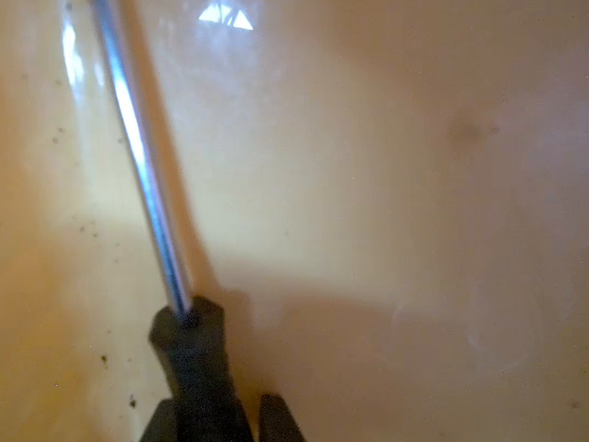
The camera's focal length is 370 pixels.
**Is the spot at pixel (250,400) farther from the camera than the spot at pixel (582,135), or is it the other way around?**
the spot at pixel (250,400)

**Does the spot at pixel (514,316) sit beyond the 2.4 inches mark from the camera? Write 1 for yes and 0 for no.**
1

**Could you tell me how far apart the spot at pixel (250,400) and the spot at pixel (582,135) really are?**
~3.3 inches

